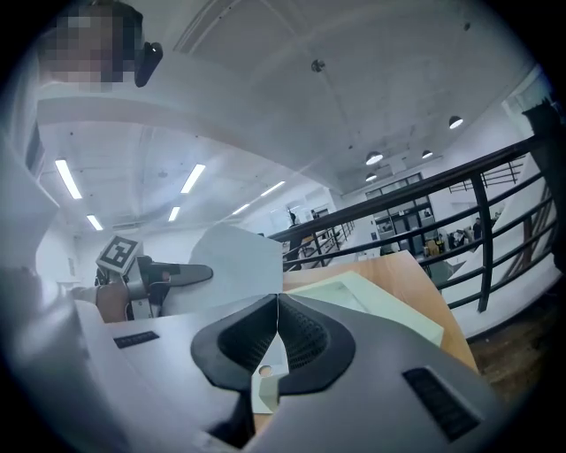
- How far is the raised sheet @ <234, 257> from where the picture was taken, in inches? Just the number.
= 10.8
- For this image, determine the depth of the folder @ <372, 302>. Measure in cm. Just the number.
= 20.9
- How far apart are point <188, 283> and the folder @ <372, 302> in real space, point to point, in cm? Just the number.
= 33.7
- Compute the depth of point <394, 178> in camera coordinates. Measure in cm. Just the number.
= 458.1
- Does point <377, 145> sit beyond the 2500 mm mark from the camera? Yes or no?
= yes
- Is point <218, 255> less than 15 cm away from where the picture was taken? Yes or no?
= no
